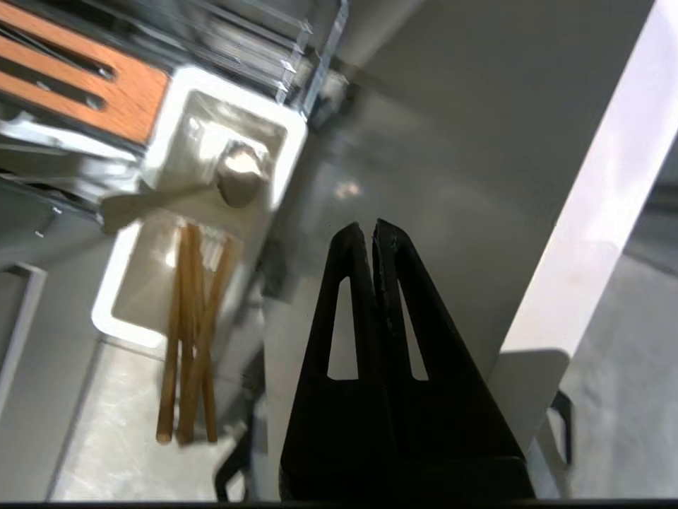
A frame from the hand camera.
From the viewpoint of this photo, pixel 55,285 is forty-eight centimetres away.
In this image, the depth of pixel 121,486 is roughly ninety centimetres.
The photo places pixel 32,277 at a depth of forty-four centimetres.
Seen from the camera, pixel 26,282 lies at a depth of forty-three centimetres.
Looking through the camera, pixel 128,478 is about ninety centimetres away.
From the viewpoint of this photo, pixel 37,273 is forty-four centimetres away.
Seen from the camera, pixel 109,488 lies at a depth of eighty-nine centimetres.
